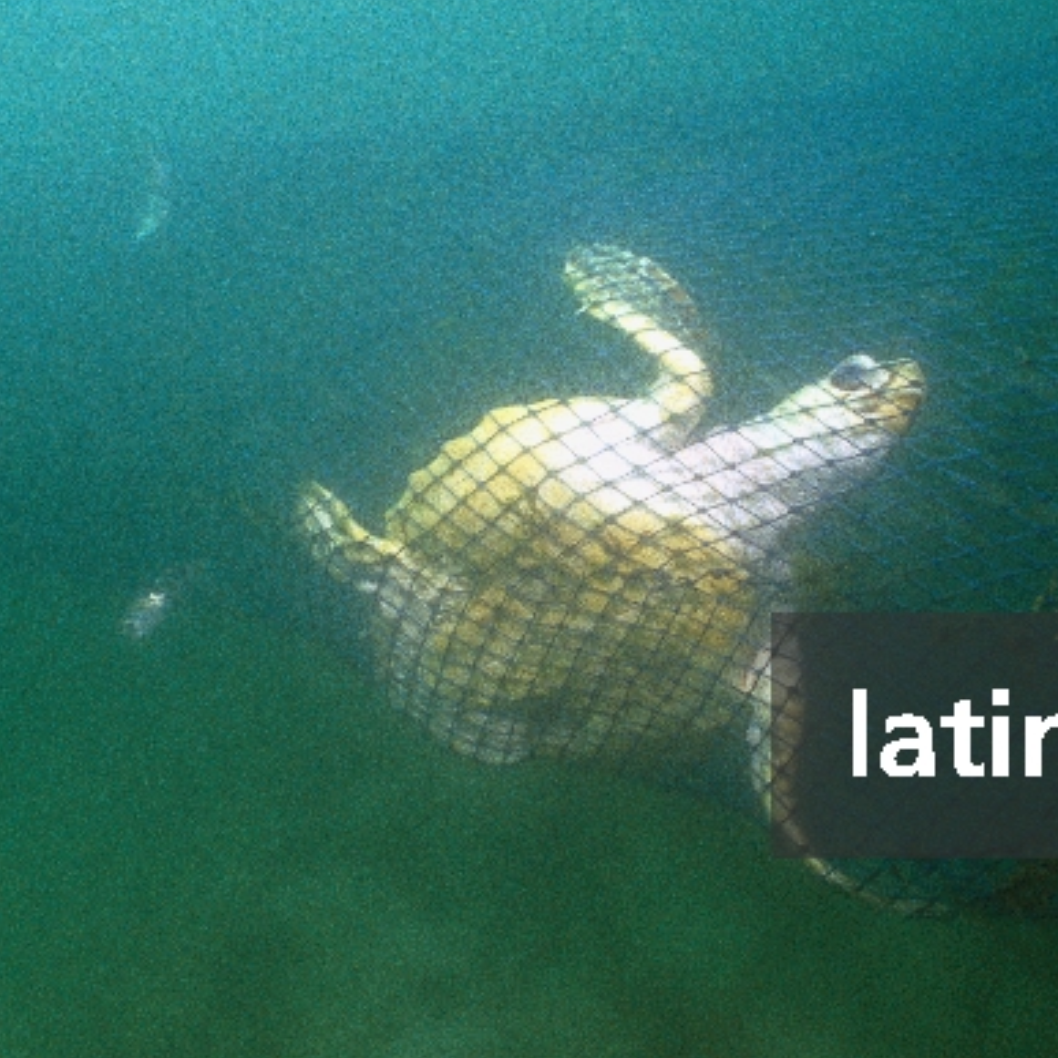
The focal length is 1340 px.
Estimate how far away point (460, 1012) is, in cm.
166.8
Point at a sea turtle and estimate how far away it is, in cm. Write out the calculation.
Pixel: (605, 542)
Opposite edges: (392, 684), (906, 362)
Apparent size = √((906 - 392)² + (684 - 362)²) = 607 px
Actual size ≈ 78.0 cm
Depth = focal length · actual size / apparent size = 1340 · 78.0 / 607 = 172.2 cm
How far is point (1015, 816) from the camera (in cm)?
146.9
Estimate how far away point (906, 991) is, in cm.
159.3
